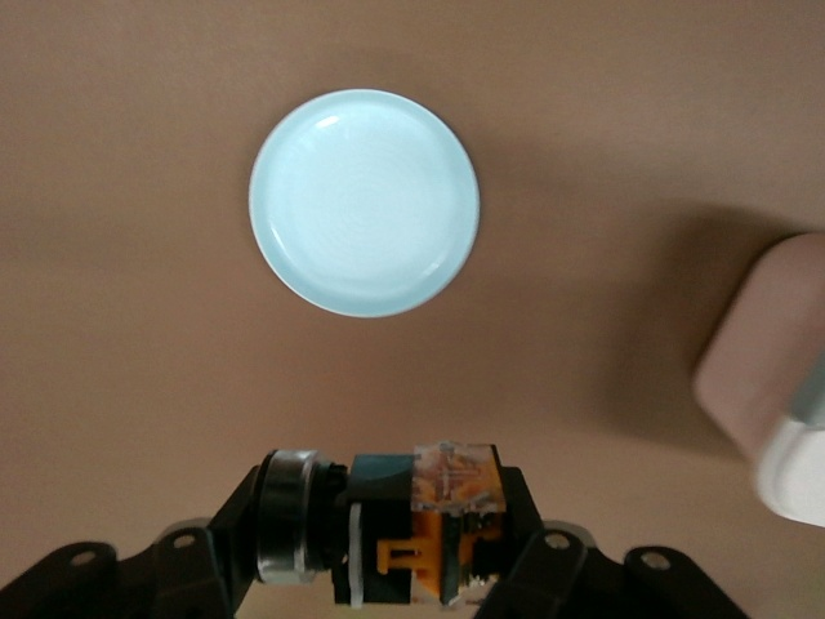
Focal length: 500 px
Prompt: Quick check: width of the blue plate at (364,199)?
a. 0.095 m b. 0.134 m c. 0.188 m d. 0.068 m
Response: c.

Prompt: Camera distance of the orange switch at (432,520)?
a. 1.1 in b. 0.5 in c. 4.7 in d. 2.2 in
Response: c.

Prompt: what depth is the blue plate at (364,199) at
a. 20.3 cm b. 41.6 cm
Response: b.

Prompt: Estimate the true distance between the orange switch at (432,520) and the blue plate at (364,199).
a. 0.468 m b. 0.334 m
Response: b.

